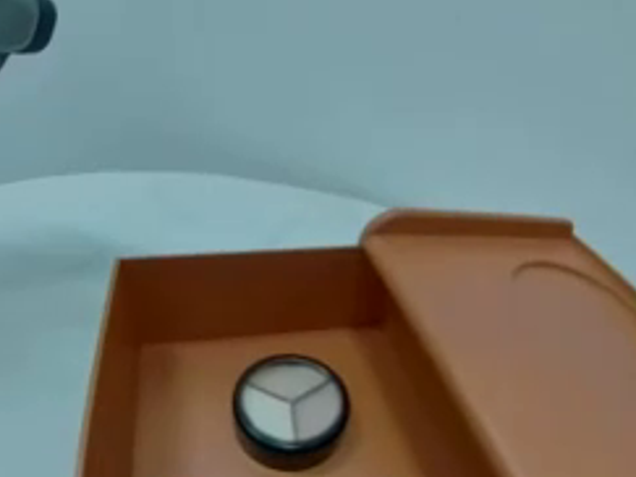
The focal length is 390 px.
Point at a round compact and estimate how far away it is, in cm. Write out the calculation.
Location: (291, 410)
Edges: (234, 412), (346, 412)
Span in the image = 346 - 234 = 112 px
Real span ≈ 4.6 cm
Distance from the camera = focal length · real span / span in the image = 390 · 4.6 / 112 = 16.0 cm
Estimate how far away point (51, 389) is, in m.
0.173
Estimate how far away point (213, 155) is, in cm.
42.9
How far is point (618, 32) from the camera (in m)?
0.218
